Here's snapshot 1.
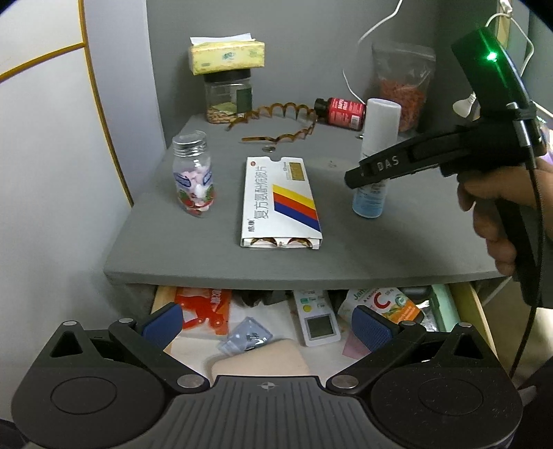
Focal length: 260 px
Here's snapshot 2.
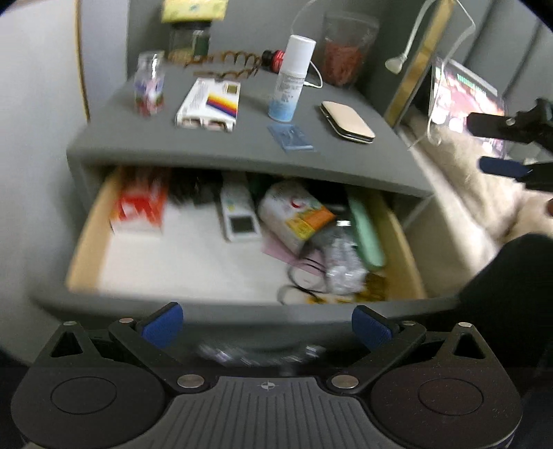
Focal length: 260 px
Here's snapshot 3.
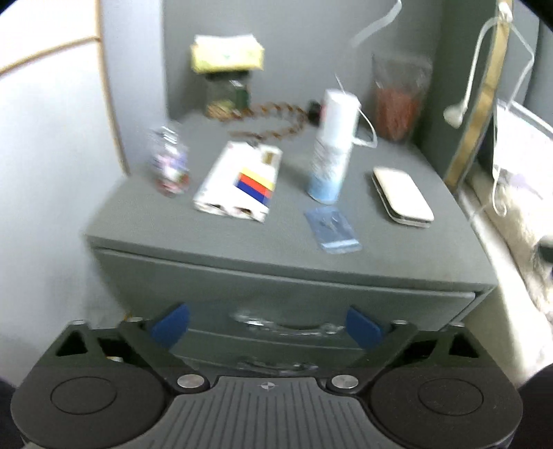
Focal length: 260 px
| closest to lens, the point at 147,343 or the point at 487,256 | the point at 147,343 |
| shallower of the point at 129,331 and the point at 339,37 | the point at 129,331 |
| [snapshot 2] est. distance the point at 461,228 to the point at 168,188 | 481 mm |
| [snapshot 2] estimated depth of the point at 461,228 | 336 mm |
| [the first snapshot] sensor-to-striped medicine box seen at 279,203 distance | 250 mm |
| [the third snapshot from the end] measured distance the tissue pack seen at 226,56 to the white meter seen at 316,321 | 420 mm |
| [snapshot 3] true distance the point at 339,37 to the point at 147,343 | 726 mm |
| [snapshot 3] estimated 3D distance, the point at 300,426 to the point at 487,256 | 427 mm |
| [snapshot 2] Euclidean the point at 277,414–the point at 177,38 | 600 mm |
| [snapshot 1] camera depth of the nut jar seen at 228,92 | 395 mm |
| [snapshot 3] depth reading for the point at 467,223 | 336 mm |
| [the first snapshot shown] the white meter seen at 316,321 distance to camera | 305 mm |
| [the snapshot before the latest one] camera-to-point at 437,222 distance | 353 mm |
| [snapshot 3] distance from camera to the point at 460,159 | 414 mm |
